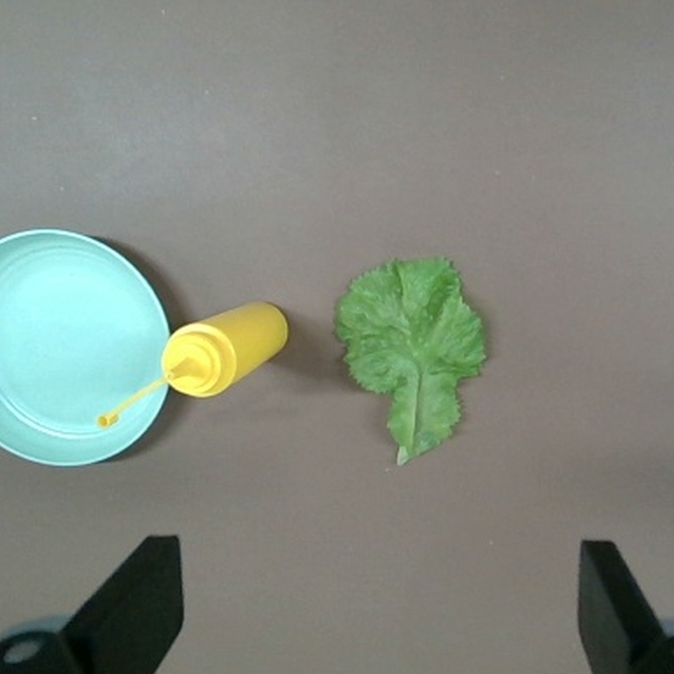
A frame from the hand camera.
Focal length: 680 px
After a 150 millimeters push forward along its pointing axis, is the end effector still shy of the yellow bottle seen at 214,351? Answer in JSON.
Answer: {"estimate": true}
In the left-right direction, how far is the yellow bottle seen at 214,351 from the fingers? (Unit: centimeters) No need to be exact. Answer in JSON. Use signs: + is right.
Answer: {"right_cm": -12}
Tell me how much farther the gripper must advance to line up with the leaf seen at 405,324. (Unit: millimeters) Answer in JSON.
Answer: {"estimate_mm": 385}
